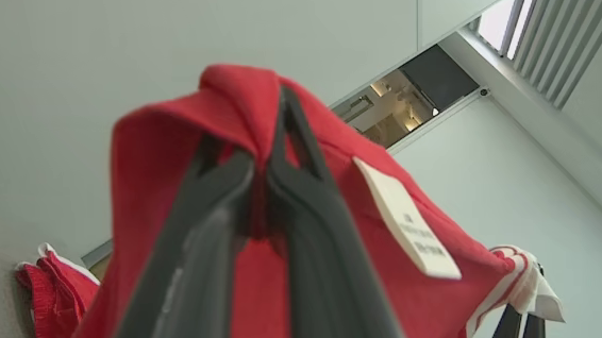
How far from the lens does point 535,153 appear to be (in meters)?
3.68

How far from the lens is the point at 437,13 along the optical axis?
1280 mm

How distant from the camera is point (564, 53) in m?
3.20

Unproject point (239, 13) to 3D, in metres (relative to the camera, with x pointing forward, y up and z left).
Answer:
(0.920, 0.284, 0.111)

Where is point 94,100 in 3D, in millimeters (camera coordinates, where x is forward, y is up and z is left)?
(910, 122, 376)

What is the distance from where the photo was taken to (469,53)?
3.70 metres

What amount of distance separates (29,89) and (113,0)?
0.22m

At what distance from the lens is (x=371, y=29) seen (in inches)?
46.42

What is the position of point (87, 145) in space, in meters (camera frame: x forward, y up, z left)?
(0.999, 0.044, 0.421)

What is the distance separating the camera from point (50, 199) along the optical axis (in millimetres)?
1072

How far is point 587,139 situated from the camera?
3492mm

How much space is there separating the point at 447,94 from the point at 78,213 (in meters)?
3.15

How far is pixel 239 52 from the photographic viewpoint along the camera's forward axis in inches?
39.49

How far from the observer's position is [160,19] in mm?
834
